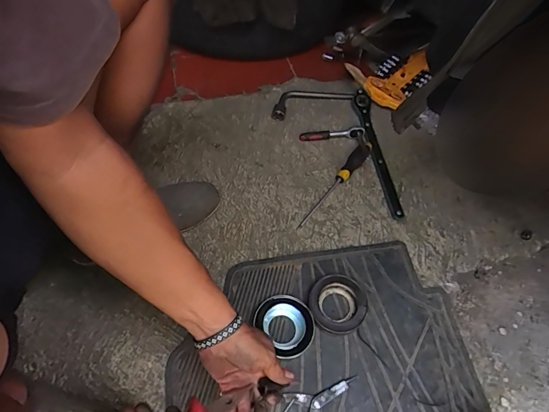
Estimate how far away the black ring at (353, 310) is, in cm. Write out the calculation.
Edges: (337, 274), (337, 334)
Real size parallel to the image plane ≈ 9.9 cm
Size in pixels = 334 - 274 = 60 px
Focal length ≈ 350 px
Depth = focal length * real size / size in pixels = 350 * 9.9 / 60 = 57.8 cm
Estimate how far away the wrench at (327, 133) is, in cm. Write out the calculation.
Edges: (299, 139), (364, 131)
Real size parallel to the image plane ≈ 14.7 cm
Size in pixels = sqrt((364 - 299)^2 + (139 - 131)^2) = 65 px
Depth = focal length * real size / size in pixels = 350 * 14.7 / 65 = 79.2 cm
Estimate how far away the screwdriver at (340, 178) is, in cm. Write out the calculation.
Edges: (364, 142), (301, 226)
Real size parallel to the image plane ≈ 21.1 cm
Size in pixels = sqrt((364 - 301)^2 + (226 - 142)^2) = 105 px
Depth = focal length * real size / size in pixels = 350 * 21.1 / 105 = 70.3 cm
